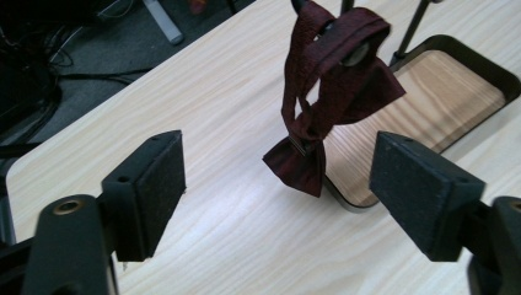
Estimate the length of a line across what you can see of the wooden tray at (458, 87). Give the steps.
Actual size ≈ 19.5 cm
Edge pixels: (327, 177), (485, 58)
Size in pixels = √((485 - 327)² + (177 - 58)²) = 198 px
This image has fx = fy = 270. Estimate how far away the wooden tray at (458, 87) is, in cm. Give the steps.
Depth = focal length · actual size / size in pixels = 270 · 19.5 / 198 = 26.6 cm
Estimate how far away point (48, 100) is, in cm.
125.9
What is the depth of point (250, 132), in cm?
31.0
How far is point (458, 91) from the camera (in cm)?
27.0
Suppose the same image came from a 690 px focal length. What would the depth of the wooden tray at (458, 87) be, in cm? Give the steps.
Depth = focal length · actual size / size in pixels = 690 · 19.5 / 198 = 68.0 cm
